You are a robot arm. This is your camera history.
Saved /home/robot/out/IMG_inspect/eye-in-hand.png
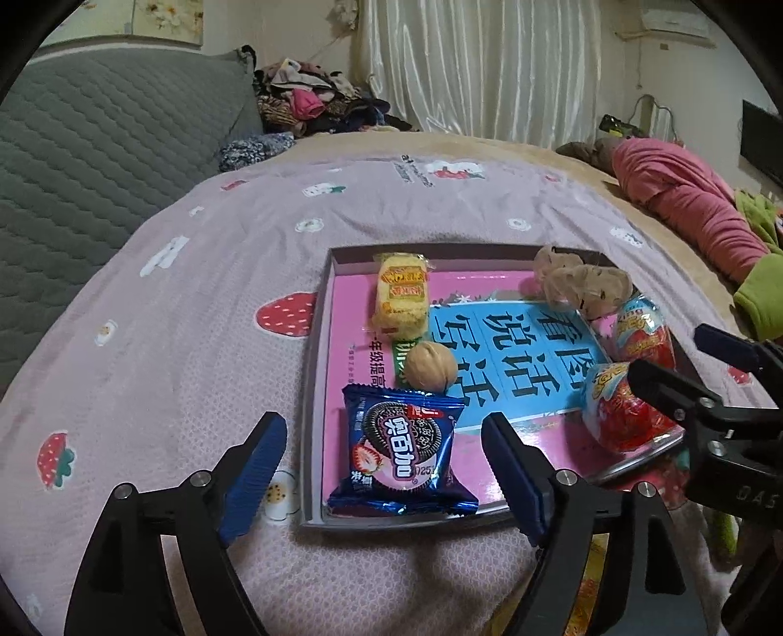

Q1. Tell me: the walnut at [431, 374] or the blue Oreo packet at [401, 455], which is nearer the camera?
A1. the blue Oreo packet

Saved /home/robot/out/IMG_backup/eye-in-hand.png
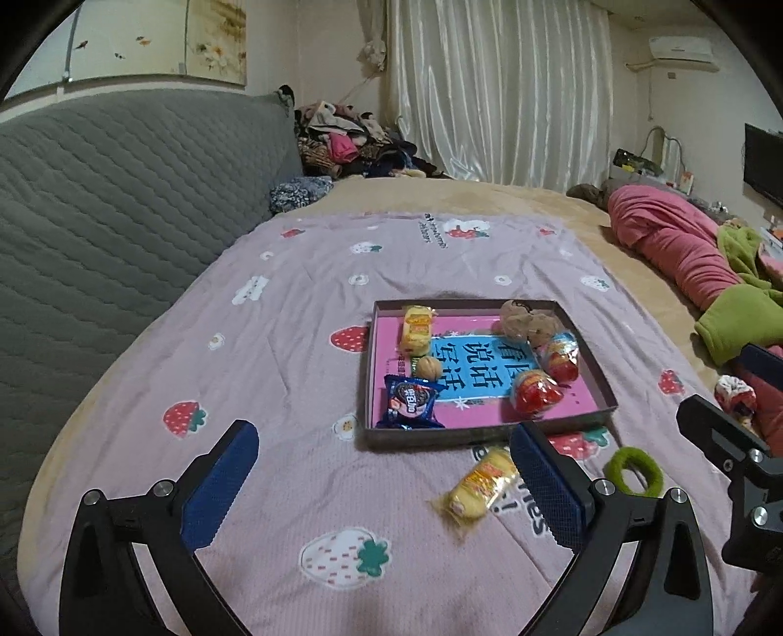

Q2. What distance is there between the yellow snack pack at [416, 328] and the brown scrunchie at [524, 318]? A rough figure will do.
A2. ~15 centimetres

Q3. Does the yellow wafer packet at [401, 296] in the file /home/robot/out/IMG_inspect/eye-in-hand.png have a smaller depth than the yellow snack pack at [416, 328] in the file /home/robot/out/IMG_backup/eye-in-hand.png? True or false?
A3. true

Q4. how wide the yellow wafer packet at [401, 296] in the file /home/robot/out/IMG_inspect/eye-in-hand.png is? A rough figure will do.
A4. ~4 centimetres

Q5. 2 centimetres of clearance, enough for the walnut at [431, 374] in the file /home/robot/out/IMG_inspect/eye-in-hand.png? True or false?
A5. false

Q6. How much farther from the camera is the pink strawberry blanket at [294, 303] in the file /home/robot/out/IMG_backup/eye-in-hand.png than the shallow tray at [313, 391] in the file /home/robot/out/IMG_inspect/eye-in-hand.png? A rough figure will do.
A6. 34 centimetres

